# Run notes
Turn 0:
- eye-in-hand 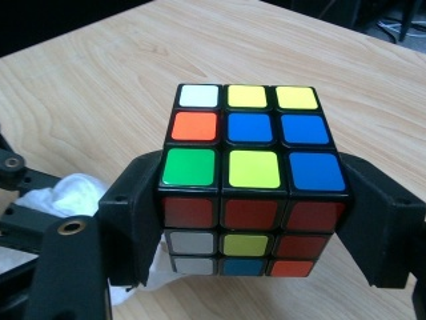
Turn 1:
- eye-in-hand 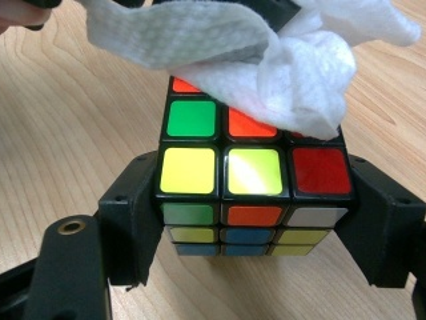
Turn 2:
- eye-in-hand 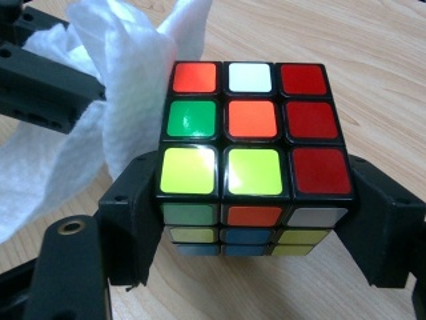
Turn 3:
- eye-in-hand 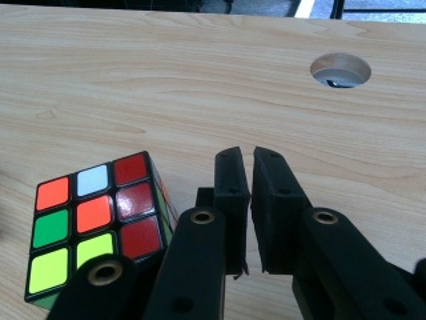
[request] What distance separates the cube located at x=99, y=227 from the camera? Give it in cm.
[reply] 12.1 centimetres
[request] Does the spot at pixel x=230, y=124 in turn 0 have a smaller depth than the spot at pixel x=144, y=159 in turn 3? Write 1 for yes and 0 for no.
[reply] 1
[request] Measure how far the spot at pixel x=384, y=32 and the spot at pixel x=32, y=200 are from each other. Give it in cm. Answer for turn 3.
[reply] 33.5 centimetres
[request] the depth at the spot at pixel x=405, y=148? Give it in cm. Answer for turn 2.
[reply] 19.0 centimetres
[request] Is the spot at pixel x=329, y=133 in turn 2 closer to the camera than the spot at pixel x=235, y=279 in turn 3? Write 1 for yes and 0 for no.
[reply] 1
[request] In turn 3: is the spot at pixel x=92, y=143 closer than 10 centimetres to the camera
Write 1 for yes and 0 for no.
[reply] 0
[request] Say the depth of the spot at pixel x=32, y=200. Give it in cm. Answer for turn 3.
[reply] 20.7 centimetres
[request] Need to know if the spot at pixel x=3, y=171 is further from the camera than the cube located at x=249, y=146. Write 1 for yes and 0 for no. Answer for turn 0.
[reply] 1
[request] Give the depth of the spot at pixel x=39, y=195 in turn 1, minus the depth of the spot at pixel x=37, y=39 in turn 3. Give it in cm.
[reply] -19.2 centimetres
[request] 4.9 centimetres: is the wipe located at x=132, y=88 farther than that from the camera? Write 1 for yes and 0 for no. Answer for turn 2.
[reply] 1
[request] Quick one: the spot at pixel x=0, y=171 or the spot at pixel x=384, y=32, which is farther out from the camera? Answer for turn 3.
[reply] the spot at pixel x=384, y=32
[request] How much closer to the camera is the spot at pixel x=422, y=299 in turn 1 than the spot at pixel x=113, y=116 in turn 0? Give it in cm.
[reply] 22.0 centimetres
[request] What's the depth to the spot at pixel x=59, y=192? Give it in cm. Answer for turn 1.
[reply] 16.7 centimetres
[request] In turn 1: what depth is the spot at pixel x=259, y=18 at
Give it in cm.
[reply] 7.6 centimetres
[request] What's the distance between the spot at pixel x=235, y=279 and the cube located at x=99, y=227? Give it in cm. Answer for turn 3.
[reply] 7.6 centimetres
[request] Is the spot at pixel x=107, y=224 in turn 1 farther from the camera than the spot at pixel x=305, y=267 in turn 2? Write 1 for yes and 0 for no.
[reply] 0
